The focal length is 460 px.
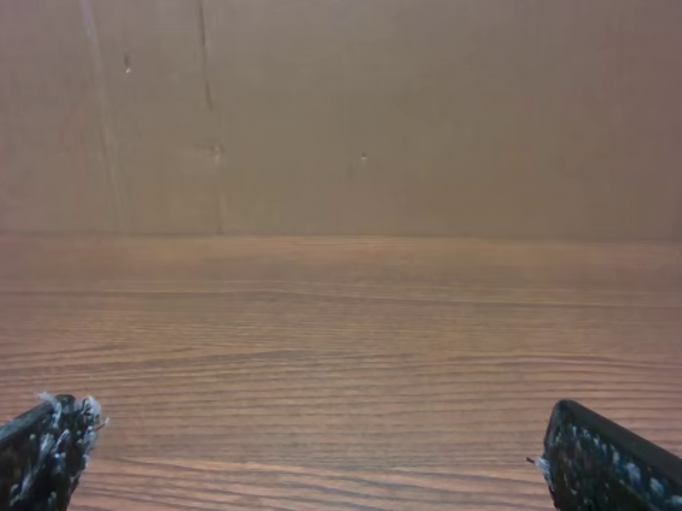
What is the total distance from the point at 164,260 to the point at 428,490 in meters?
0.416

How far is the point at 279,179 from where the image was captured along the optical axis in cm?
61.0

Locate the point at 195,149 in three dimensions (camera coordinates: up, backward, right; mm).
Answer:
(138, -594, -190)

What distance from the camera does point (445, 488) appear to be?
0.944ft

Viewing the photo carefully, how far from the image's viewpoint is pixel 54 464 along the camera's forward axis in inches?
3.26

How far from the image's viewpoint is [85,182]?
0.617 meters

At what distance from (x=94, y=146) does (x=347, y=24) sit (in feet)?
1.185

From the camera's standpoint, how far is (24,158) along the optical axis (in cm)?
60.3

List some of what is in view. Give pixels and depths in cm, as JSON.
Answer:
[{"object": "brown cardboard wall", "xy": [370, 115], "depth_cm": 57.1}]

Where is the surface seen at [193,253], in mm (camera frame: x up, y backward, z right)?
(3, -587, -190)

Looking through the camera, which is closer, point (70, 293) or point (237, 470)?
point (237, 470)

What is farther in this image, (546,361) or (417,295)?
(417,295)

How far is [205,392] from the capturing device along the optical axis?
0.360 metres

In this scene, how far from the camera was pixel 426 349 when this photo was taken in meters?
0.412

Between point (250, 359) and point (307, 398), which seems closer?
point (307, 398)

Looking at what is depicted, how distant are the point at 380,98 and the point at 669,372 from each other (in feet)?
1.327

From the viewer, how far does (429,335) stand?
1.418 ft

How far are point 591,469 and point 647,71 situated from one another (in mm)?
609
